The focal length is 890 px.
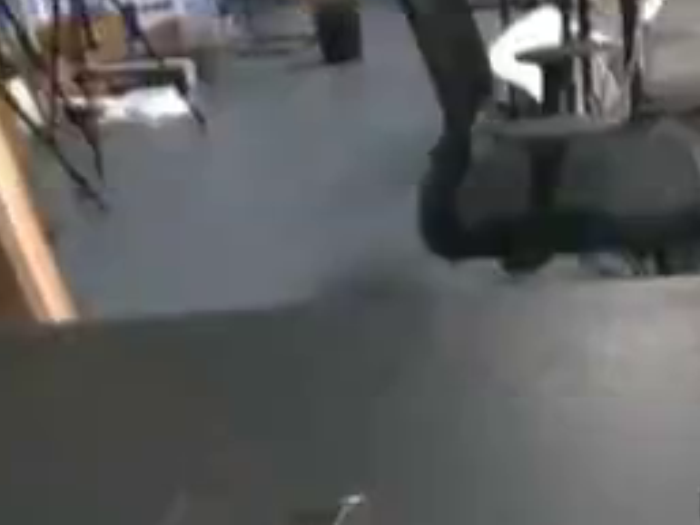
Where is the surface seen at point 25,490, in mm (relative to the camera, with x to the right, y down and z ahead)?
(-160, 115, 471)

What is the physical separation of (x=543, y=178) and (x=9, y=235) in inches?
31.53

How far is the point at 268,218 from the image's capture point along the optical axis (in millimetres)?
3272

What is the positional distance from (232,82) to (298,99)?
68.8 centimetres

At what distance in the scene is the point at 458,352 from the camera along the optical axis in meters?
0.52

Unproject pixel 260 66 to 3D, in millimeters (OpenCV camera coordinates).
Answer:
(-518, -1188, 5616)

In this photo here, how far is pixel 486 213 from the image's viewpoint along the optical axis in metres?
1.56

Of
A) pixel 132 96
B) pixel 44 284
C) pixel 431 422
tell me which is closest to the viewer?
pixel 431 422

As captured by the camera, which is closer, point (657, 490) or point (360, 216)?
point (657, 490)

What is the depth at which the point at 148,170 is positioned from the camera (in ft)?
13.06

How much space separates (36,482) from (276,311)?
188mm

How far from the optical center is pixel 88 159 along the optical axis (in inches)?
168.82

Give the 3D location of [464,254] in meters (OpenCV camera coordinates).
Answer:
(0.218, -0.015, 1.652)

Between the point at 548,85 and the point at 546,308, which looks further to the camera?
the point at 548,85

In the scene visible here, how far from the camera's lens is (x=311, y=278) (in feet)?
9.03

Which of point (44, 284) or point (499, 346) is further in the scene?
point (44, 284)

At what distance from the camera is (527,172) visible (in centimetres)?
151.1

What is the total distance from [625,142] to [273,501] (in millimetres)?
1428

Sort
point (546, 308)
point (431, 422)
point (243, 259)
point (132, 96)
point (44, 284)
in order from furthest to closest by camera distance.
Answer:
point (132, 96), point (243, 259), point (44, 284), point (546, 308), point (431, 422)

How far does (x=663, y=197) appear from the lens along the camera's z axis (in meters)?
1.55

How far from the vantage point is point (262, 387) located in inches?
20.51

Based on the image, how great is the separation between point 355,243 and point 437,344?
241.6 cm
